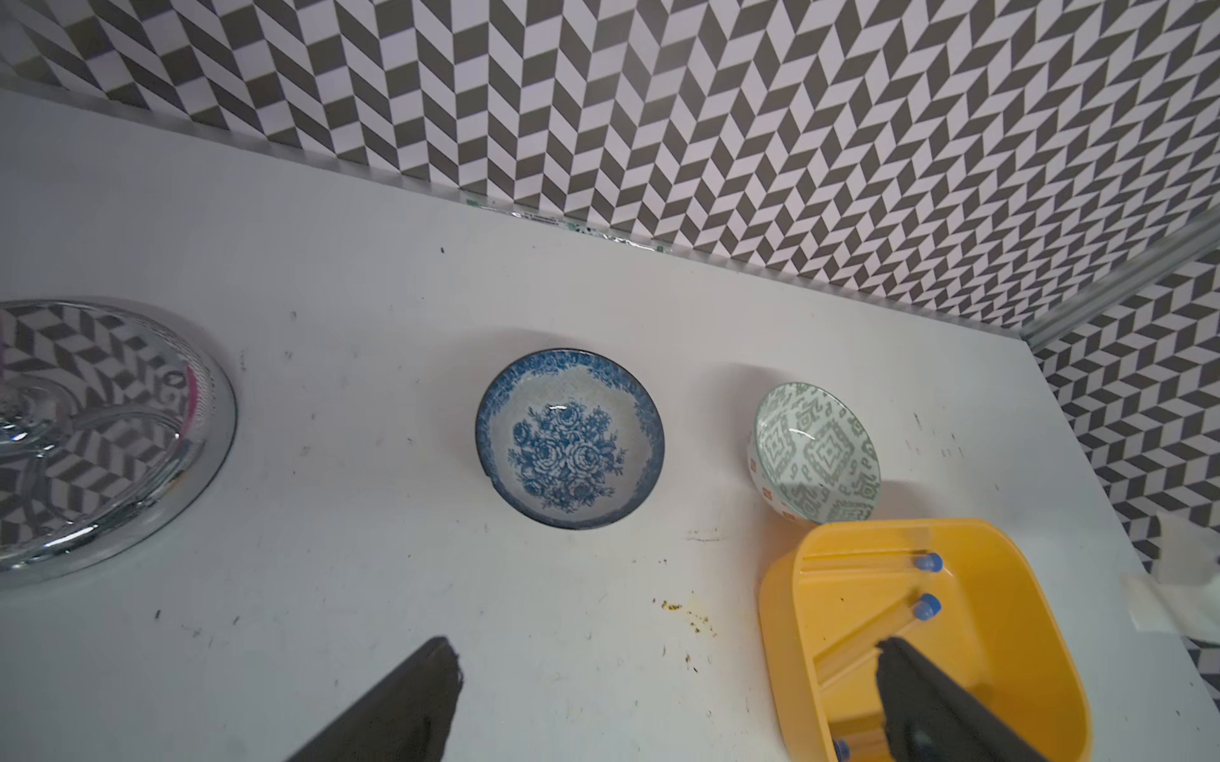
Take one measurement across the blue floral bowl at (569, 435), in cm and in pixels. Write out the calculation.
Real size ≈ 12.3 cm
Edges: (476, 439), (663, 439)
Size in pixels = 663 - 476 = 187 px
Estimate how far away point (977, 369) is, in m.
0.584
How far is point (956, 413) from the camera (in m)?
0.526
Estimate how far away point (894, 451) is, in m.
0.459
